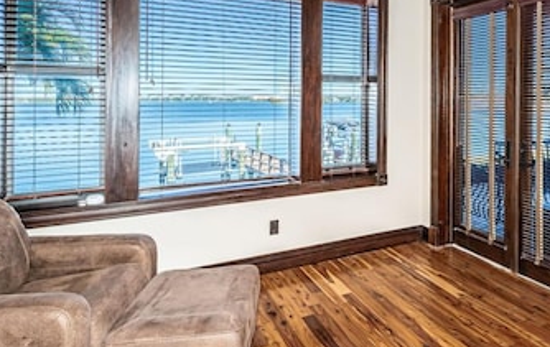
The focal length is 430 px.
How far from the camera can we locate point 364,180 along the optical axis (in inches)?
162

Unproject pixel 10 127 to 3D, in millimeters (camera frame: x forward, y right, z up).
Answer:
(3294, -1651, 324)

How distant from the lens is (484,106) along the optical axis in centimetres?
350

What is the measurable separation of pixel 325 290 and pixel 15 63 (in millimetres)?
2613

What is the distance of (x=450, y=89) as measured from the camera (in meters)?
3.90

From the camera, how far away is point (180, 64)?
11.7ft

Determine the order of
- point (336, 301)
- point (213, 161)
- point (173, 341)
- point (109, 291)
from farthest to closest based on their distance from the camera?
point (213, 161) > point (336, 301) > point (109, 291) > point (173, 341)

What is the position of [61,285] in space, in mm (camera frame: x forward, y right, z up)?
(2639, -1053, -565)

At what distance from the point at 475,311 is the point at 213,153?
2350mm

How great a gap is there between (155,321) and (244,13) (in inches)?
98.1

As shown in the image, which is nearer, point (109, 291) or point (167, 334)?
point (167, 334)

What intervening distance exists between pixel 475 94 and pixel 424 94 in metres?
0.67

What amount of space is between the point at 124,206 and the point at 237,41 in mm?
1524

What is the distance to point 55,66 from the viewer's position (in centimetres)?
330

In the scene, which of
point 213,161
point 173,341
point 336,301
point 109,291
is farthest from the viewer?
point 213,161

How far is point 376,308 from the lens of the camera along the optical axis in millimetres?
3041

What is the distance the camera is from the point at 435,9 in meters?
3.94

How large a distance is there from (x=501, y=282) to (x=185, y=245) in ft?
8.21

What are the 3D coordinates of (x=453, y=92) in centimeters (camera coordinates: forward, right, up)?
(388, 172, 78)

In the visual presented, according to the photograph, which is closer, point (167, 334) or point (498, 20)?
point (167, 334)

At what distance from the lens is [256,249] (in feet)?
12.7

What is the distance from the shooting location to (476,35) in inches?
139

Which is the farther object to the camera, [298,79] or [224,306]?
[298,79]
